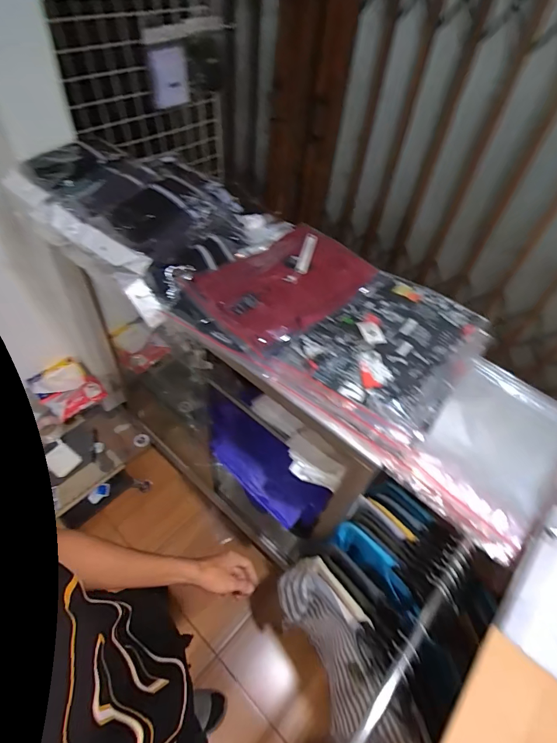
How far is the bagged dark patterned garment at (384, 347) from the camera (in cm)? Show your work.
Endpoints: (283, 341), (421, 439)
True size: about 33.4 cm
Size in pixels = sqrt((421 - 283)^2 + (439 - 341)^2) = 169 px
Focal length: about 380 px
Depth = focal length * true size / size in pixels = 380 * 33.4 / 169 = 75.1 cm
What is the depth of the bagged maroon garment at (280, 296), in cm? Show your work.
Endpoints: (213, 320), (352, 252)
True size: about 33.5 cm
Size in pixels = sqrt((352 - 213)^2 + (320 - 252)^2) = 155 px
Depth = focal length * true size / size in pixels = 380 * 33.5 / 155 = 82.1 cm
